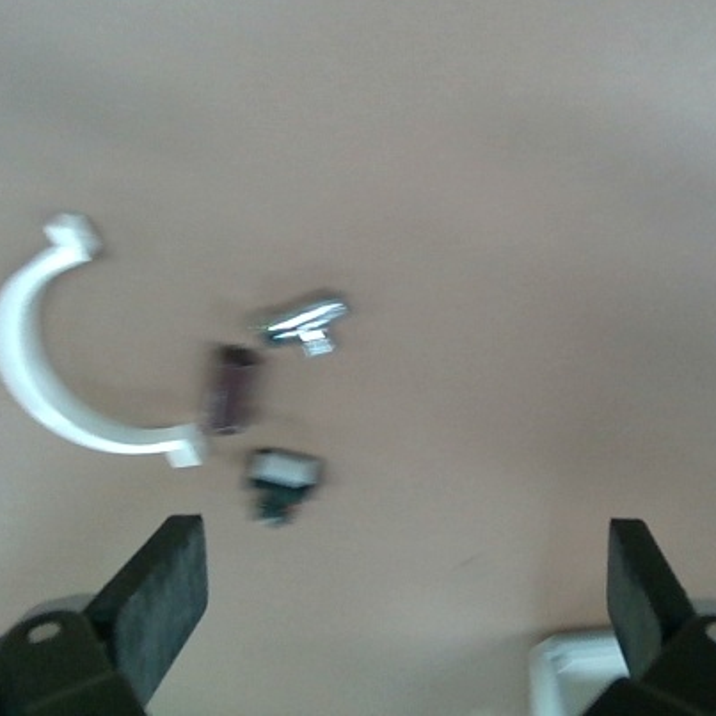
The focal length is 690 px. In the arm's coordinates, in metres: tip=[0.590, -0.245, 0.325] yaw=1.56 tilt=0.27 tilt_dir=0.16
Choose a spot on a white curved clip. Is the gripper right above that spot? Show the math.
White curved clip: pixel (39, 370)
Spot straight below the gripper: (410, 220)
Gap right in the picture ≈ -0.274 m
Gap up in the picture ≈ -0.105 m
Picture right, in the arm's axes = (cos(yaw), sin(yaw)) = (cos(1.56), sin(1.56)) = (0.011, 1.000)
Picture up, in the arm's axes = (-sin(yaw), cos(yaw)) = (-1.000, 0.011)
Move = gap right × picture right + gap up × picture up = -0.274 × (0.011, 1.000) + (-0.105) × (-1.000, 0.011) = (0.102, -0.275) m
Goal = tip + move = (0.590, -0.245) + (0.102, -0.275) = (0.692, -0.520) m
Distance to move = √(0.102² + (-0.275)²) = 0.293 m
Lined up (within 0.02 m)? 0.293 ≥ 0.02, so no
